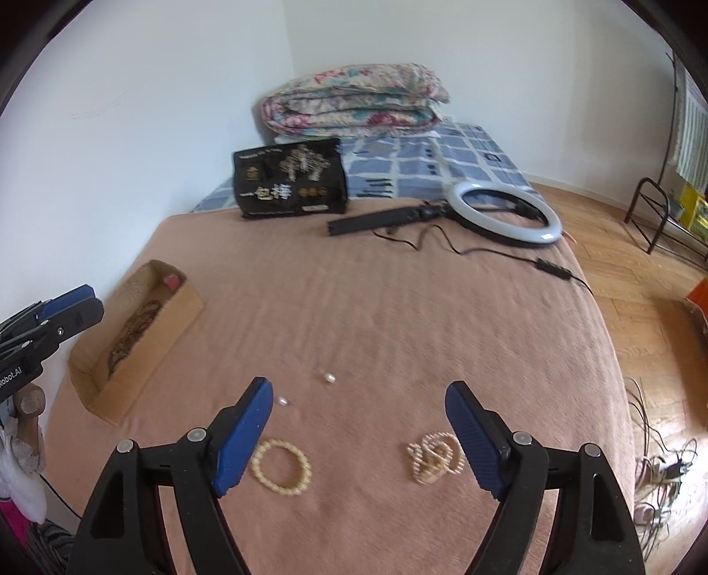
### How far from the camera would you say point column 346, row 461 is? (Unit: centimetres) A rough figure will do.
approximately 23 cm

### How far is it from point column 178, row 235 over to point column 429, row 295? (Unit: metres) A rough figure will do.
approximately 0.60 m

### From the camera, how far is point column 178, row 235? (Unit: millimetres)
approximately 553 mm

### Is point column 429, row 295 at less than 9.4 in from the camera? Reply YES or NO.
NO

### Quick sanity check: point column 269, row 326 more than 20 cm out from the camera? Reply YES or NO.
YES

